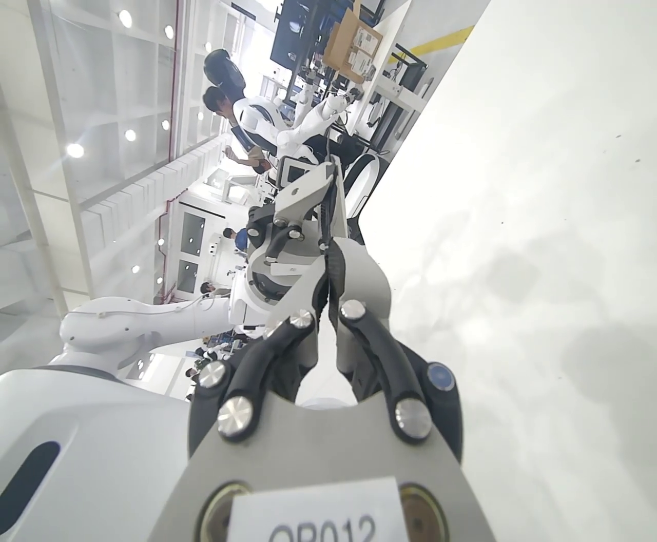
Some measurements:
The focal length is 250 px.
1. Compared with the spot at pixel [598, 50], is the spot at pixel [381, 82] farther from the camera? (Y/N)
Y
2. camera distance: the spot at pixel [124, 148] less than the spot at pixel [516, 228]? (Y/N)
N
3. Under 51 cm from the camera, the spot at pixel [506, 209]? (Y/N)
Y
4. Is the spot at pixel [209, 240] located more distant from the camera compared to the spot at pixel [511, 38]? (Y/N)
Y
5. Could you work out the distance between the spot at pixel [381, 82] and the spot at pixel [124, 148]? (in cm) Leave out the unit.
395.2
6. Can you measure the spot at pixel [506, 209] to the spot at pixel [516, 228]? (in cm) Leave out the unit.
2.6
